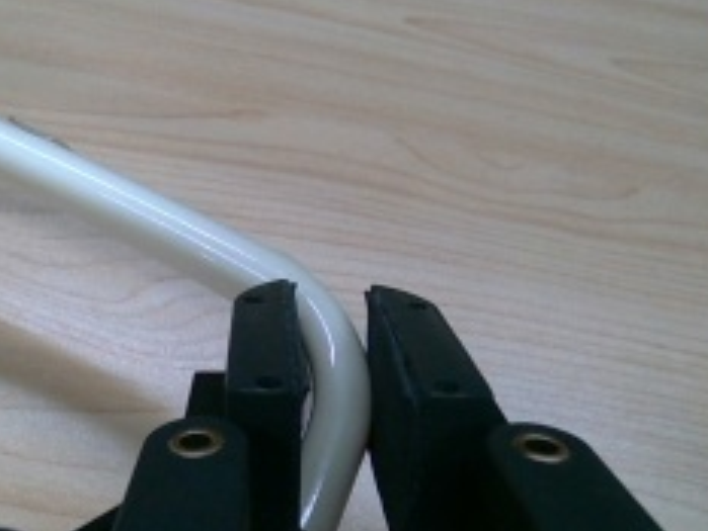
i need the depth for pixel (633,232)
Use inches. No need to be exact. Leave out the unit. 8
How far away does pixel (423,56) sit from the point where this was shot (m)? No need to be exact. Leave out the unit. 0.24
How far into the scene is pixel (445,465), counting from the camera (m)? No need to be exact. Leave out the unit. 0.07
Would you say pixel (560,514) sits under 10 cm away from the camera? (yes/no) Yes.
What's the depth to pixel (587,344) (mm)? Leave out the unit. 186
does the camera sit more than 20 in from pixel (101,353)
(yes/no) No.
